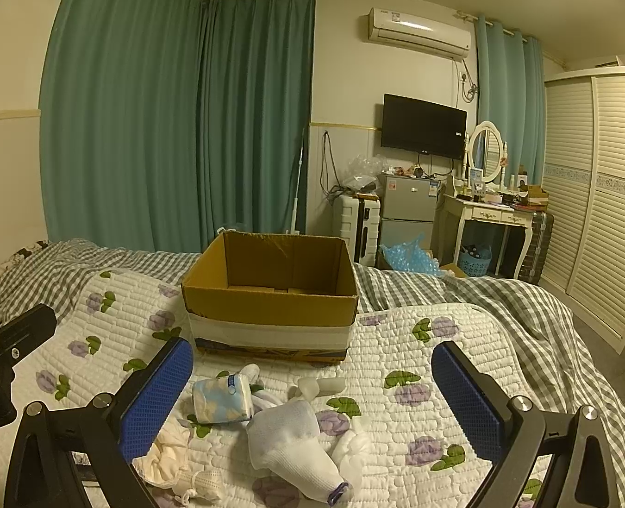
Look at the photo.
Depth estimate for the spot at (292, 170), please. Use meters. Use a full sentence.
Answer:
From the viewpoint of this photo, the spot at (292, 170) is 2.266 m away.
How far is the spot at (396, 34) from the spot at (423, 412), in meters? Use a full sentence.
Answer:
Going straight from the spot at (396, 34) to the spot at (423, 412) covers 2.428 m.
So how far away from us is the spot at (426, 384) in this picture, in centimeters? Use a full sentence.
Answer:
Looking through the camera, the spot at (426, 384) is about 33.3 cm away.
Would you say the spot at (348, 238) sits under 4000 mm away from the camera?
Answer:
yes
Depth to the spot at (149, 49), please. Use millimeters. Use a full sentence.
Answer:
The estimated depth of the spot at (149, 49) from the camera is 1132 mm.
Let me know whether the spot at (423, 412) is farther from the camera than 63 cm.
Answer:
no
